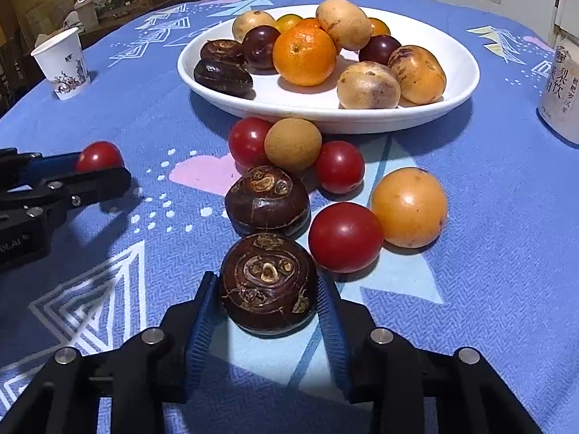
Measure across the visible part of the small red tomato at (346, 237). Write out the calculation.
True size: about 3.1 cm
Endpoints: (311, 224), (379, 251)
Apparent size = sqrt((379 - 311)^2 + (251 - 224)^2) = 73 px
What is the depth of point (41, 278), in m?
0.146
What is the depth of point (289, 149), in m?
0.141
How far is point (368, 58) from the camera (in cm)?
20.6
